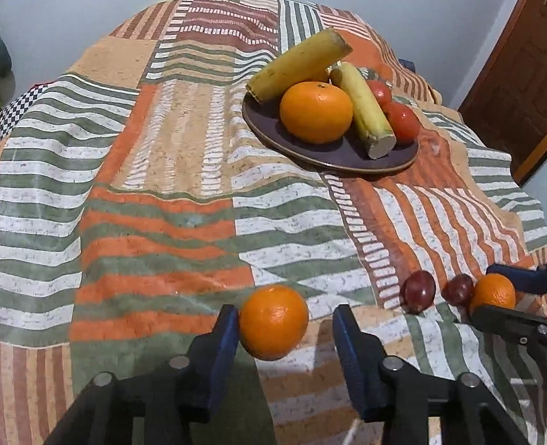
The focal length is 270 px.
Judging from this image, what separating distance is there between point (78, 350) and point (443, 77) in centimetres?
235.1

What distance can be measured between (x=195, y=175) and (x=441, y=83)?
223.4 cm

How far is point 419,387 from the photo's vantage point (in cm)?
5.8

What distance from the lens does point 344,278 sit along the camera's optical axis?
0.504 ft

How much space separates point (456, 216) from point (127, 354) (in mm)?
263

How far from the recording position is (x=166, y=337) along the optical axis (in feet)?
0.369

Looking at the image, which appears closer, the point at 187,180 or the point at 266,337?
the point at 266,337

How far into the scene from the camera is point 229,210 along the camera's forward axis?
0.609 feet

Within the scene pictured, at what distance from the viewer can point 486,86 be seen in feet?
4.566

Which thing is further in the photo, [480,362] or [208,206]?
[208,206]

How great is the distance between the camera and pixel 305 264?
6.25 inches

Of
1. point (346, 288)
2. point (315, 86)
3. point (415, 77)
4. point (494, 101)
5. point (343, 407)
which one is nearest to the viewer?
point (343, 407)

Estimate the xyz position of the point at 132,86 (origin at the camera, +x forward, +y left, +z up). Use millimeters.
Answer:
(269, 176, 171)

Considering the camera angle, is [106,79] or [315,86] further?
[106,79]

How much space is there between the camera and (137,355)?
0.106 m

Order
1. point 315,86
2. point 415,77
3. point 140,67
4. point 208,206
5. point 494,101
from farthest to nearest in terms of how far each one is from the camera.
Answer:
point 494,101, point 415,77, point 140,67, point 315,86, point 208,206

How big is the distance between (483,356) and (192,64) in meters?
0.424

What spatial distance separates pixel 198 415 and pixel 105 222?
0.439 ft

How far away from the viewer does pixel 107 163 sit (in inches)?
7.39

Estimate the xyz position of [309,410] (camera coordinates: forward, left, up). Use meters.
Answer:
(0.100, -0.016, -0.086)

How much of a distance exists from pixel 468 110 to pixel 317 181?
7.523 ft

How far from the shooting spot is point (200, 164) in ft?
0.715

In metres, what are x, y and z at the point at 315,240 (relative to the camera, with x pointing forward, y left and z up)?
(0.171, -0.027, -0.012)
